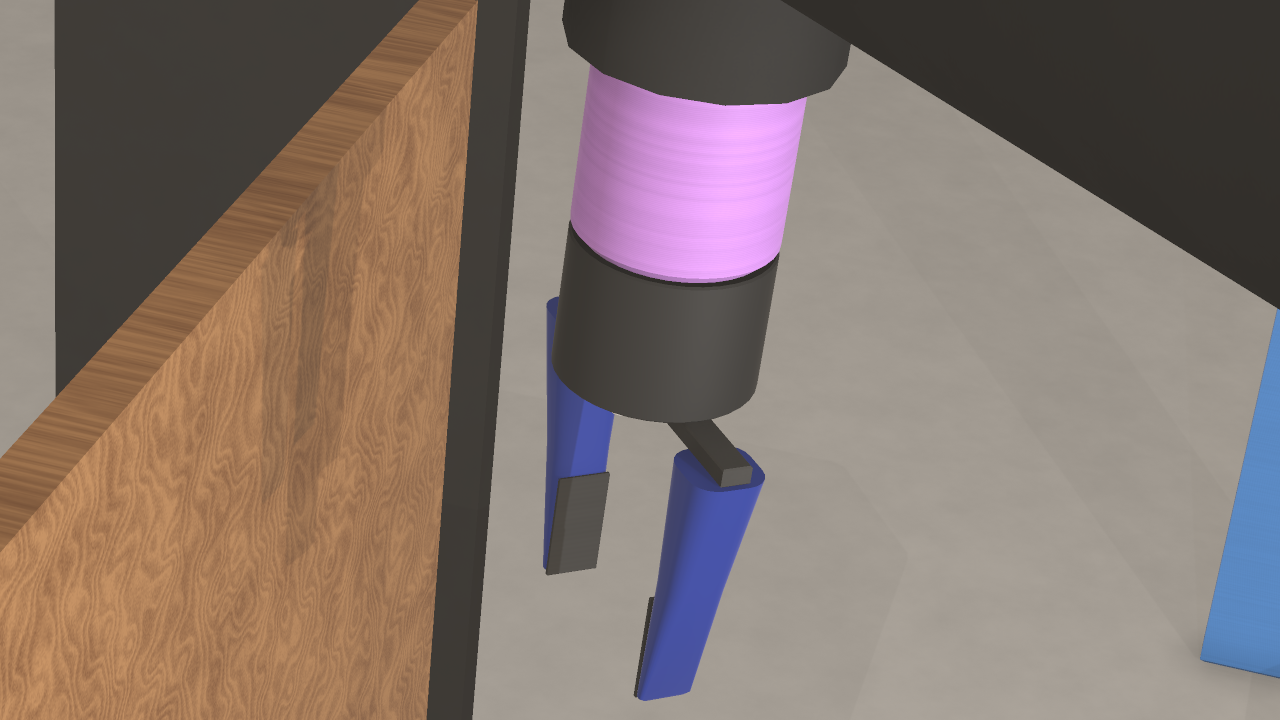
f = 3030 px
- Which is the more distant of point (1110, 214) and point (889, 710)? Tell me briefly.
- Point (1110, 214), by depth.
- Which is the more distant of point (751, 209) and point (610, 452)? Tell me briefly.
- Point (610, 452), by depth.
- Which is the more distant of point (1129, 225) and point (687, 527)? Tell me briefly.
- Point (1129, 225), by depth.
